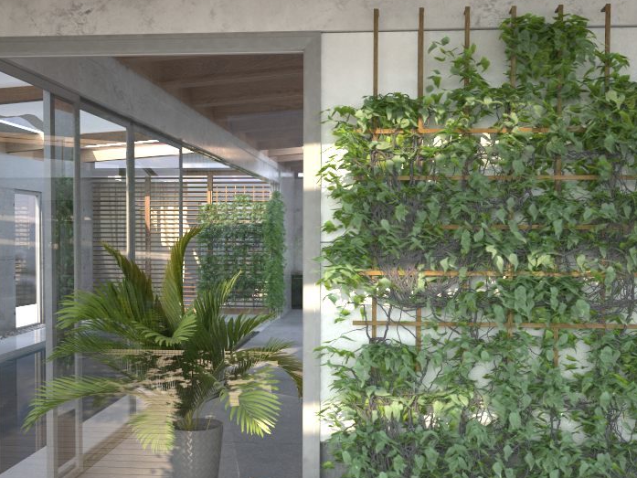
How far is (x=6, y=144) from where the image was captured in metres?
3.92

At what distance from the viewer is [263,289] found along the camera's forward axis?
3.83m

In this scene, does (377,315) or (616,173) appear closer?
(616,173)

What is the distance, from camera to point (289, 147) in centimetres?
381

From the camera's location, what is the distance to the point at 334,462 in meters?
3.86

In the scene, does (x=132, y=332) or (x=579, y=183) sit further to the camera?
(x=132, y=332)

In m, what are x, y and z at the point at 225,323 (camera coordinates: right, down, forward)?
(-0.44, 0.40, 3.84)

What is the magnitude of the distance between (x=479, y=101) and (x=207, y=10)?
1.33 m

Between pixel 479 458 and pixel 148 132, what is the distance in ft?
7.03

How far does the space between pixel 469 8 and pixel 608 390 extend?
5.79ft

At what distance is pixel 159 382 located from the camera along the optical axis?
387cm

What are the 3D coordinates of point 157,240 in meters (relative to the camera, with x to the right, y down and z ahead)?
(-0.77, 0.01, 3.87)

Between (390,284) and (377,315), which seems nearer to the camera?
(390,284)

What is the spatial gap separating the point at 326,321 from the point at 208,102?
1.17 meters

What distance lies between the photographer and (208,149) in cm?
384

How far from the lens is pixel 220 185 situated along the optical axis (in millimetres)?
3839

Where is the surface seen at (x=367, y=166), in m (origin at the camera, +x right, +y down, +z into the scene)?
(0.22, -0.32, 3.64)

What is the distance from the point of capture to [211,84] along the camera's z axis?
384cm

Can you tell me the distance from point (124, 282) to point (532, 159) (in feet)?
6.48

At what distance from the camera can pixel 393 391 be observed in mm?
3511

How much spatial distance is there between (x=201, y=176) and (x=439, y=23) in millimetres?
1300
